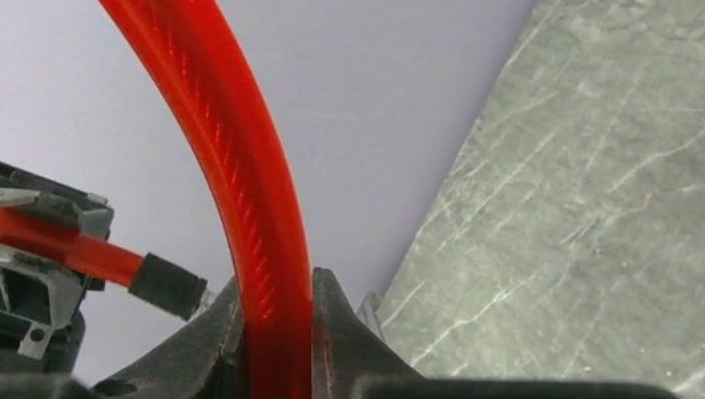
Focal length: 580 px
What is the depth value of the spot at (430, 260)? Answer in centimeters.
It's about 65.2 cm away.
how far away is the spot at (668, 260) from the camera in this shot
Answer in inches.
Estimated at 14.8 in.
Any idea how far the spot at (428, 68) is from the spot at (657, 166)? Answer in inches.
Approximately 11.2 in.
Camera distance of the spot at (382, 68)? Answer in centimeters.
62.1 cm from the camera.
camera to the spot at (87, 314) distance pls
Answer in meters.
It's about 0.689 m away.
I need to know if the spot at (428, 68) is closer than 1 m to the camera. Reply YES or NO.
YES.
